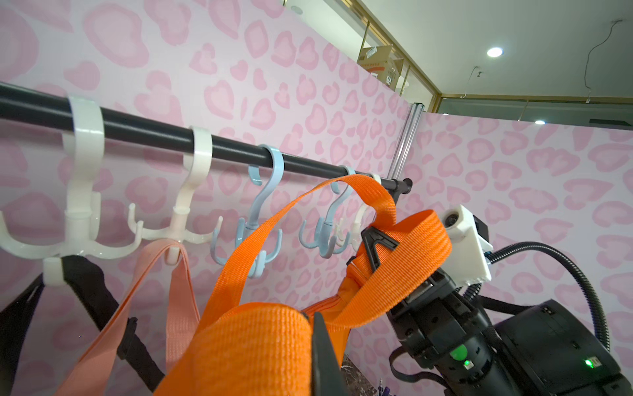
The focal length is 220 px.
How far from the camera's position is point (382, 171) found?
81.2 centimetres

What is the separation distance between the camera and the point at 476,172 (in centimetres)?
66.5

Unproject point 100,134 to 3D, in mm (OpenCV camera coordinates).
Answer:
(-127, -36, 133)

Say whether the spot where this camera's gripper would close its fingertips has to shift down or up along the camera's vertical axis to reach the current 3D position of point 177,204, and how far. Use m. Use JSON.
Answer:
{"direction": "up", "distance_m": 0.045}

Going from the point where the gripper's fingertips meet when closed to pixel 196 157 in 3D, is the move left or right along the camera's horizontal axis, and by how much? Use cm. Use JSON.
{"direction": "left", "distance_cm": 8.8}

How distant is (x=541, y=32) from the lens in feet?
5.37

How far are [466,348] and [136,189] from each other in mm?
483

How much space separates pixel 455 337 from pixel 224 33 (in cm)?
49.7

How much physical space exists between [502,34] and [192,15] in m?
2.43

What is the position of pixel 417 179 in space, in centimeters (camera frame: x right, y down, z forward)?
(38.3, -6.1, 78.5)

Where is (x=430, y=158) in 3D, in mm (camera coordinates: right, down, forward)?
(413, -123, 757)

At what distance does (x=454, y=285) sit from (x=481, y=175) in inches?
24.18

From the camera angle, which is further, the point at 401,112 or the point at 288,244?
the point at 401,112

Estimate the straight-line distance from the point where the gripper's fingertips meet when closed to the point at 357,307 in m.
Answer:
0.09

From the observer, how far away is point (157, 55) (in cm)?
33.7

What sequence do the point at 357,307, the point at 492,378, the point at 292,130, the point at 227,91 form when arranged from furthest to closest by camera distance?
the point at 292,130 → the point at 227,91 → the point at 492,378 → the point at 357,307

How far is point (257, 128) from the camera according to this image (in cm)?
47.5

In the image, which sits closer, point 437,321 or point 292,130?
point 437,321

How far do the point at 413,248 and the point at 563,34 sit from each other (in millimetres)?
2521

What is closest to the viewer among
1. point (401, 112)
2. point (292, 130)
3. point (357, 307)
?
point (357, 307)

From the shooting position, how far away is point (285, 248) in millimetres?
632

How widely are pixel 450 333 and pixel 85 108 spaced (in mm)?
289

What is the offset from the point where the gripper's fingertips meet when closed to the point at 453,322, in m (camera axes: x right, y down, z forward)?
(0.112, 0.040, 0.077)

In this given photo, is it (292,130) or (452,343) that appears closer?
(452,343)

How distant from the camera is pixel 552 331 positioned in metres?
0.19

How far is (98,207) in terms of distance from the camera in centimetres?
16.9

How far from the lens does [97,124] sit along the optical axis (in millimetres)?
133
